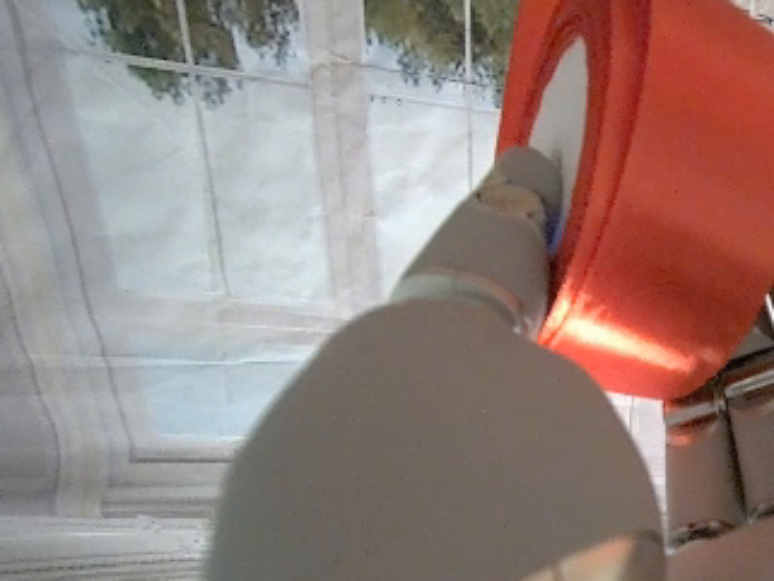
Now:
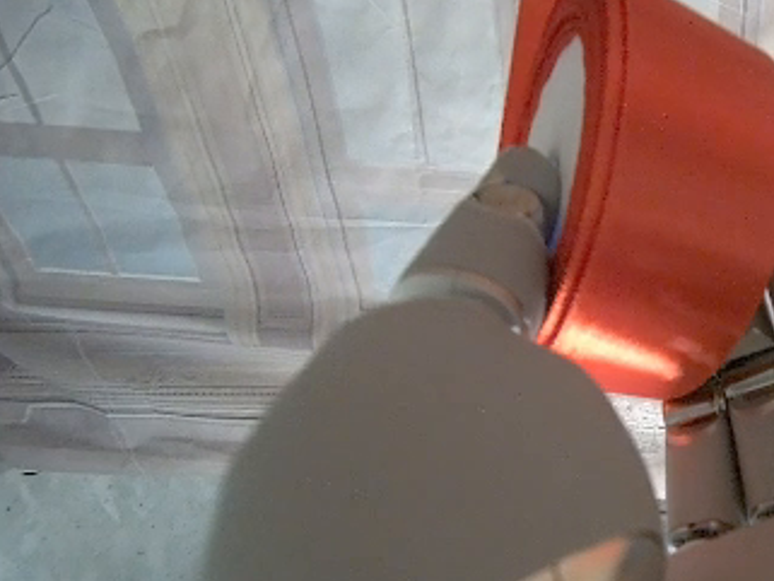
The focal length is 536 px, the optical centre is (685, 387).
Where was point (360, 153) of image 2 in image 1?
[136, 282]
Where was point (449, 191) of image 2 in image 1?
[256, 326]
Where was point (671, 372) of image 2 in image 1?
moved
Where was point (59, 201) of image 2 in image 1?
out of view
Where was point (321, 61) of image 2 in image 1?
[85, 180]
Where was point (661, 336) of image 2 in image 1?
moved
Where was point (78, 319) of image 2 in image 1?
out of view
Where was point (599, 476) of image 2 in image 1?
on the gripper
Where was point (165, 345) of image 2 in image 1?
out of view
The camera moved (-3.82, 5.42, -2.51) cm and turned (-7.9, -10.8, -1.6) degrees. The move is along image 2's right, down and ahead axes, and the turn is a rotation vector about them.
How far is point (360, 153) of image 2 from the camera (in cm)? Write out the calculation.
Match in image 1: (136, 282)
Lens distortion: small, but non-square pixels can throw off triangulation
Estimated depth: about 51.5 cm
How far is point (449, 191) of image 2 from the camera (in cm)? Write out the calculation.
Match in image 1: (256, 326)
Lens distortion: small, but non-square pixels can throw off triangulation
Estimated depth: about 53.1 cm
